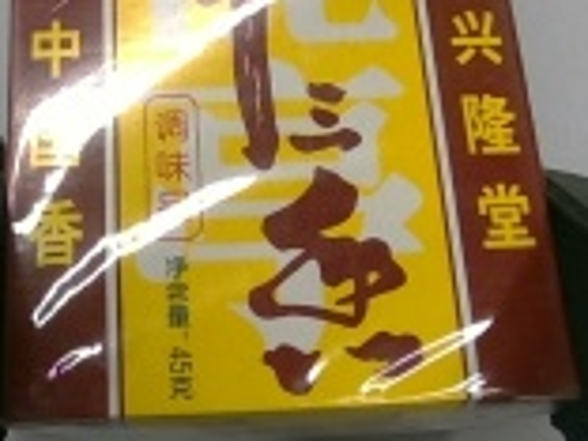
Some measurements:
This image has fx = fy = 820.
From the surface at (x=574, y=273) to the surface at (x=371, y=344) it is 2.2 cm.
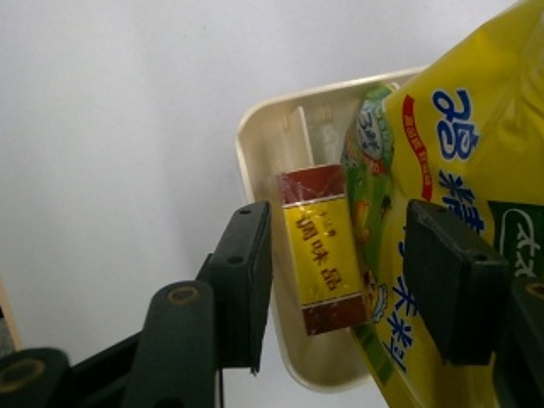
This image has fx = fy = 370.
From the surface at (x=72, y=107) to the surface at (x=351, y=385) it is 22.5 cm.
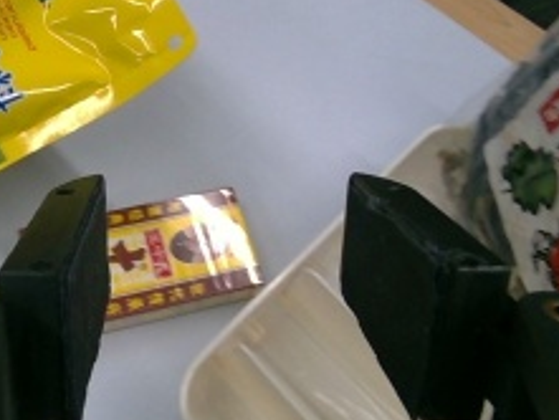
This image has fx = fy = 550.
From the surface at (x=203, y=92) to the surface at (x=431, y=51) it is 17.4 cm.
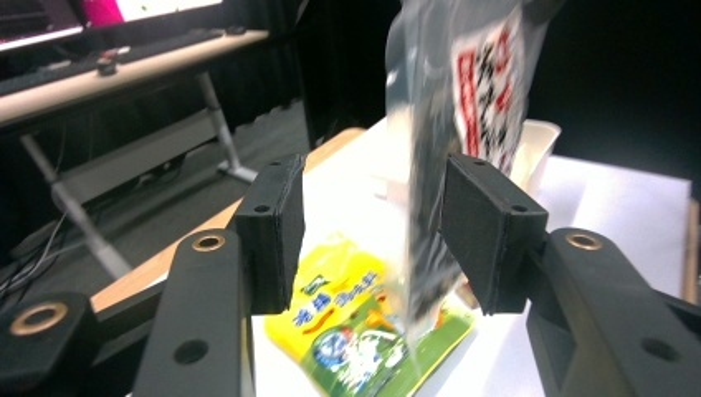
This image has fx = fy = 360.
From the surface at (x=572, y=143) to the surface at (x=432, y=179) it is 85.4 cm.
